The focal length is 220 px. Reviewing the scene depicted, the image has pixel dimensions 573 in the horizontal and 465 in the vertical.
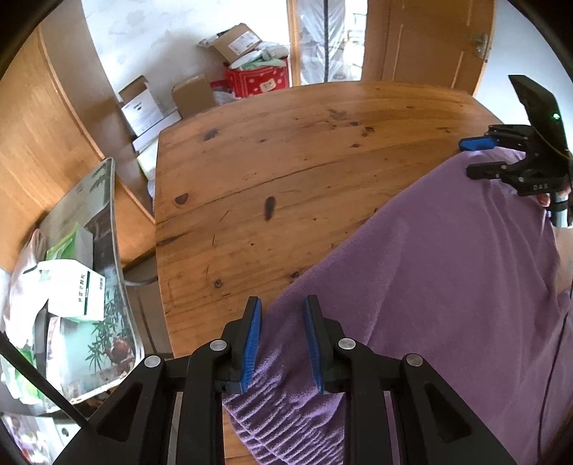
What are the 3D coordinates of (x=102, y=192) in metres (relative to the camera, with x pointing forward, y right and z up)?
(0.393, -0.445, 0.132)

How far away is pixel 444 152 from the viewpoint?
20.4 cm

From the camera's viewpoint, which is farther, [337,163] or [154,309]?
[154,309]

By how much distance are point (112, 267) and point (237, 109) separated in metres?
0.33

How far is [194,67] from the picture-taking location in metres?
0.76

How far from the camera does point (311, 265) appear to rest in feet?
0.49

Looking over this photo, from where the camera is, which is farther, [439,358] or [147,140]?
[147,140]

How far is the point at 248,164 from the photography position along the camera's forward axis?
20.0 cm

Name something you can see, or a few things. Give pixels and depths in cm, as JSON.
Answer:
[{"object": "table", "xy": [287, 161], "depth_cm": 19.8}]

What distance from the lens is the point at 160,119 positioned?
0.78 m

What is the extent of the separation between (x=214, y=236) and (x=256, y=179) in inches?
2.53

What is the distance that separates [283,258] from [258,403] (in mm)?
95

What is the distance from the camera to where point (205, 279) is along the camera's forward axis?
0.15m

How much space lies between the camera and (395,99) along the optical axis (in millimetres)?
268

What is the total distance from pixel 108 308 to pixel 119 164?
59.2 cm

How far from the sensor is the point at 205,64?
76.9 centimetres

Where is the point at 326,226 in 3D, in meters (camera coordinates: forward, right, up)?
(0.162, 0.030, 0.015)

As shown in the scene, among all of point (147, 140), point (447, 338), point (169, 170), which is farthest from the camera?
point (147, 140)
